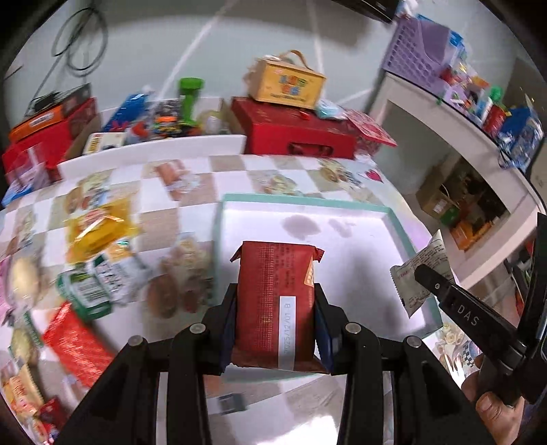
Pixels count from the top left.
* **yellow carry-handle box position in the image:** (289, 84)
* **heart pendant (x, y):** Not in this picture
* **depth reading for the yellow packet at (99, 229):** 7.6 inches
* **depth at the dark red snack packet at (276, 301):** 4.0 inches
* **camera depth of the surface at (252, 199):** 11.6 inches
